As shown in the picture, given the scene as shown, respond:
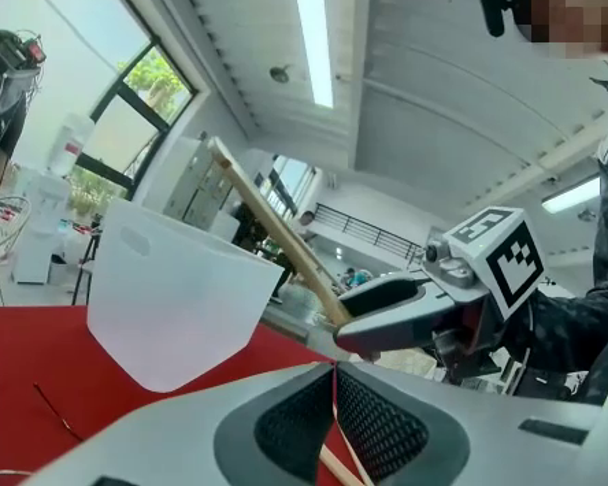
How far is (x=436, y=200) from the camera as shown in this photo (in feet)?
9.788

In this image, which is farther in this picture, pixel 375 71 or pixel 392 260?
pixel 392 260

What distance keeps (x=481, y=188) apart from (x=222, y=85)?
12.697 feet

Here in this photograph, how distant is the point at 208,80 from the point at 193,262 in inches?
129.85

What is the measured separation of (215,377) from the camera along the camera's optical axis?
36.7 centimetres

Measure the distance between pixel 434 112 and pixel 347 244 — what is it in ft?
10.131

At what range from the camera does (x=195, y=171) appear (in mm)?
2428

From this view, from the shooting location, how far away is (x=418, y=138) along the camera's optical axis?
217.7 cm

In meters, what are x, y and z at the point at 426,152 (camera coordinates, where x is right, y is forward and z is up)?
(1.539, 2.295, 1.201)

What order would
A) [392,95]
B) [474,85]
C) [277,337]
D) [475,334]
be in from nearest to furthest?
[475,334]
[277,337]
[474,85]
[392,95]

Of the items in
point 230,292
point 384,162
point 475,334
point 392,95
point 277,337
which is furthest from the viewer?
point 384,162

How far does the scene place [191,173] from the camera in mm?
2377

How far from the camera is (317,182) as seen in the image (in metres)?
4.829

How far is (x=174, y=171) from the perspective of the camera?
7.553 feet

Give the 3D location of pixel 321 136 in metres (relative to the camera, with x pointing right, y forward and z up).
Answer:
(0.236, 3.116, 1.696)

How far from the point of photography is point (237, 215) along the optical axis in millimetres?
3759

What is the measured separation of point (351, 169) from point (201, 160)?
84.54 inches

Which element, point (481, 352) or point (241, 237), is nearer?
point (481, 352)

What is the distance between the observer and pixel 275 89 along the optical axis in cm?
248.3

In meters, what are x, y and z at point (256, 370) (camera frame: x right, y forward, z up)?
(-0.122, 0.453, -0.305)

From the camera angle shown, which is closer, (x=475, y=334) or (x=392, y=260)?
(x=475, y=334)

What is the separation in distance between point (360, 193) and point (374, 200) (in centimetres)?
35.1

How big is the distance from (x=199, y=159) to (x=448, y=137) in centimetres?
293.7
